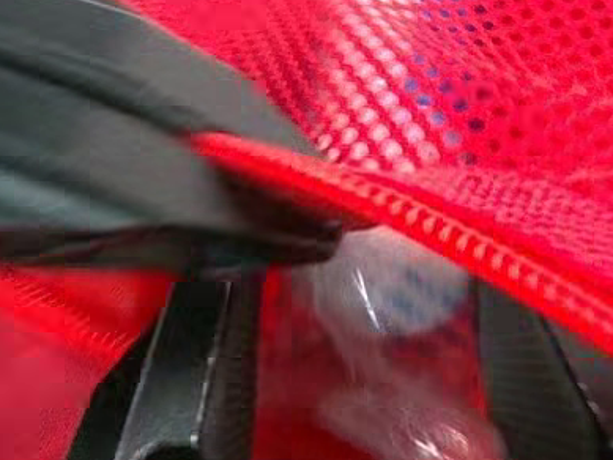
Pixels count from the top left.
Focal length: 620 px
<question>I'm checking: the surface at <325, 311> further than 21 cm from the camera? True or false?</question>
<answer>false</answer>
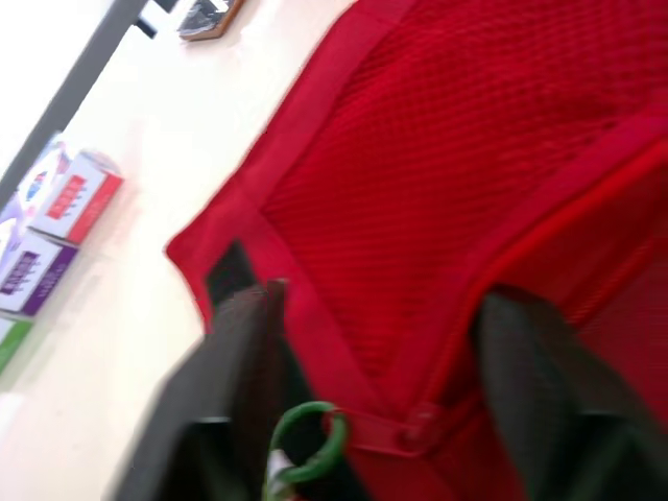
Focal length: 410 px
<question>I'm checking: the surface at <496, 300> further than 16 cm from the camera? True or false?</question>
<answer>false</answer>
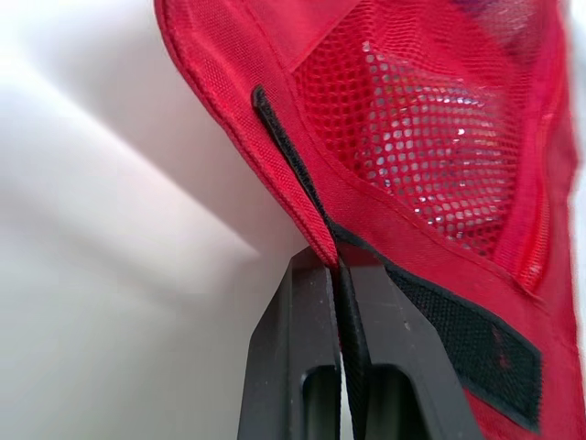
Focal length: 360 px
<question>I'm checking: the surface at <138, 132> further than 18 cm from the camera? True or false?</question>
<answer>false</answer>
